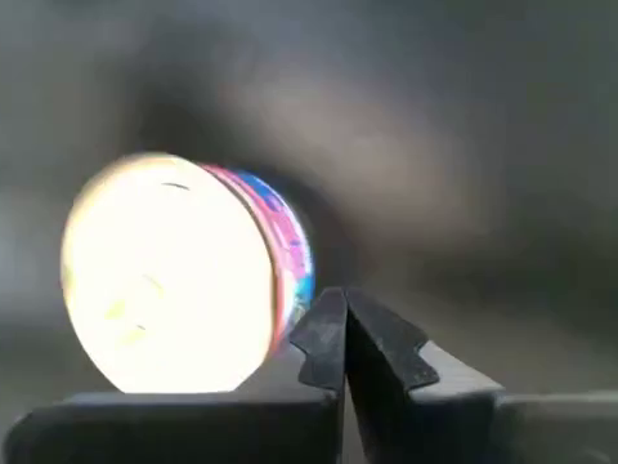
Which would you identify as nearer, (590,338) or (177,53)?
(590,338)

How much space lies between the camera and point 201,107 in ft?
0.577

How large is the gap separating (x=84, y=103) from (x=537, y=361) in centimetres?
22.1

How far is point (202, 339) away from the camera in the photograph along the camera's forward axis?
0.128 metres

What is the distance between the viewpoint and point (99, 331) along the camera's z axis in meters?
0.140

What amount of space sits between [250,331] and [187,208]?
0.042 meters

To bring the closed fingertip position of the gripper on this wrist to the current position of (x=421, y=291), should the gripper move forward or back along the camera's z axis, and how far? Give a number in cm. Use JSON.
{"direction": "forward", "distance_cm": 4.0}

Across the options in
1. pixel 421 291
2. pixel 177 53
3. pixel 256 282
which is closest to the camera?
pixel 256 282

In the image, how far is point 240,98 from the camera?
0.553 ft

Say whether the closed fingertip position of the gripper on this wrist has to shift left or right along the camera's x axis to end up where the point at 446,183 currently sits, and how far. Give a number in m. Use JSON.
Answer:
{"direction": "right", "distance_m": 0.037}

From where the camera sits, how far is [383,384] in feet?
0.228

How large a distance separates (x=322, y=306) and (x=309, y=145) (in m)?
0.085

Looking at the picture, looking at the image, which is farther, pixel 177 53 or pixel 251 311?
pixel 177 53

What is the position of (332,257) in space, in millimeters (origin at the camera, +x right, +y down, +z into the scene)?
(9, 10, 161)

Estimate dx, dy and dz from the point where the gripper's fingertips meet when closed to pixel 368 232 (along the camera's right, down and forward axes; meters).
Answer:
(0.012, -0.019, 0.045)

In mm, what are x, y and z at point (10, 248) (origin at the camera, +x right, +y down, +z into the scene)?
(-168, 9, 232)

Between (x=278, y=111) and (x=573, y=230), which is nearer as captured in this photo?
(x=573, y=230)

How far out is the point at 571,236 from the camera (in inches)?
5.13

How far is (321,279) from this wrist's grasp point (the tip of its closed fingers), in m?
0.054

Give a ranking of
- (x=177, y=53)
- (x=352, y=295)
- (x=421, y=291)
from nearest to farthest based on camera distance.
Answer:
1. (x=352, y=295)
2. (x=421, y=291)
3. (x=177, y=53)

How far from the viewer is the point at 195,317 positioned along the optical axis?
0.420ft

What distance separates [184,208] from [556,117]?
118 mm

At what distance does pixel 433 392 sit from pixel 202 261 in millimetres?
86

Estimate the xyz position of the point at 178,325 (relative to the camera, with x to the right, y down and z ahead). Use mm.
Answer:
(-41, 29, 130)

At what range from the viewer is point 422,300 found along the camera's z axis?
14.9 cm

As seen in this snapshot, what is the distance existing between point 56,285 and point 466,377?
0.225 metres

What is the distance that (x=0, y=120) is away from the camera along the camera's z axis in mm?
225
